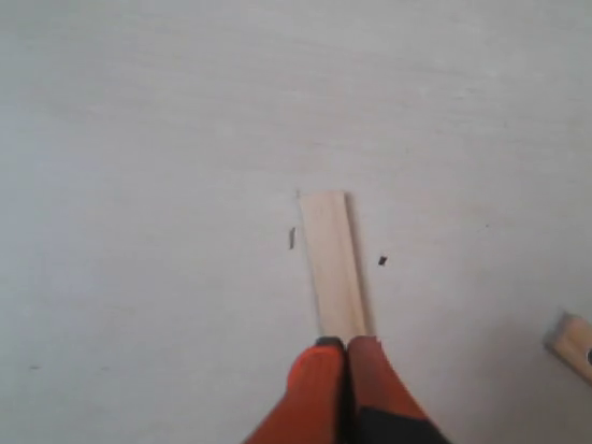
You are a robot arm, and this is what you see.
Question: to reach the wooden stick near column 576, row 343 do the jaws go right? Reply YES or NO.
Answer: YES

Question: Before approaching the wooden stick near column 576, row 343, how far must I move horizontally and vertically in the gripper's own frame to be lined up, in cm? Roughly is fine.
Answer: It's 10 centimeters right and 5 centimeters down in the gripper's frame.

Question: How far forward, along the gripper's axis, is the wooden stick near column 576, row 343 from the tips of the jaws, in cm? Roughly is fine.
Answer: 10 centimeters ahead.

